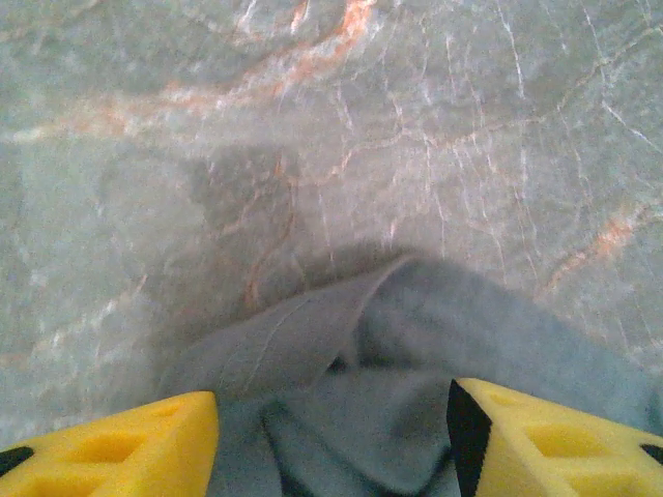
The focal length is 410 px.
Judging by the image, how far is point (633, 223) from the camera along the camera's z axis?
141 mm

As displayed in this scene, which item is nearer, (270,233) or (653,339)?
(270,233)

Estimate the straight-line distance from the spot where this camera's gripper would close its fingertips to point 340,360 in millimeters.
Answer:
24

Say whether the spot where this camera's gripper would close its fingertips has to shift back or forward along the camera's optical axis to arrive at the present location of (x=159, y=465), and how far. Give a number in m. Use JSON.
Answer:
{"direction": "back", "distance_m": 0.029}

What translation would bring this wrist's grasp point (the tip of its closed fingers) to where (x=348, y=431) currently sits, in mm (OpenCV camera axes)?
(5, 14, 16)

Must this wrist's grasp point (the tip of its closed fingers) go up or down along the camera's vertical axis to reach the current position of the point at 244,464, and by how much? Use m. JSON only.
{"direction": "down", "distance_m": 0.023}

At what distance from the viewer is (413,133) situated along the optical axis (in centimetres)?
12.1

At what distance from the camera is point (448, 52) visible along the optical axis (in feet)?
0.392

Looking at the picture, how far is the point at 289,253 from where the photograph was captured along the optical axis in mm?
120

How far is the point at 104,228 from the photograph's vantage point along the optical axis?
0.109 metres

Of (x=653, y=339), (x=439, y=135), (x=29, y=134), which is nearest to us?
(x=29, y=134)

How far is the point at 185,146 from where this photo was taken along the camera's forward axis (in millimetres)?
110

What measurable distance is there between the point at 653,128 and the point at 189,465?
17.0 cm

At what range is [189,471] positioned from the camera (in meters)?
0.077

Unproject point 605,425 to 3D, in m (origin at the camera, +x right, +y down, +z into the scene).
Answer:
(0.047, 0.030, 0.068)

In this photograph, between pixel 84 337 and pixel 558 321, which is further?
pixel 558 321

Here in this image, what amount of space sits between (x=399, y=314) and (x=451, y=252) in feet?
0.084

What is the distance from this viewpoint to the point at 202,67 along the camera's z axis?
0.108 metres

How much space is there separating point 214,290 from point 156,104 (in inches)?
2.08

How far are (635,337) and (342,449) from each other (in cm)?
11.8

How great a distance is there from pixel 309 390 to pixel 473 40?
0.112 m

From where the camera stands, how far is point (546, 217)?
134mm

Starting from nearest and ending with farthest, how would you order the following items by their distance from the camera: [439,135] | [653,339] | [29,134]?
[29,134] → [439,135] → [653,339]

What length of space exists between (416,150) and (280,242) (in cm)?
4.9

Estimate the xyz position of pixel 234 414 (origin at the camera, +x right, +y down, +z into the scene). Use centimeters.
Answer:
(-2.4, 4.3, 10.6)

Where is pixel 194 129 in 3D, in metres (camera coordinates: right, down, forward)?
(-0.036, -0.032, 0.110)
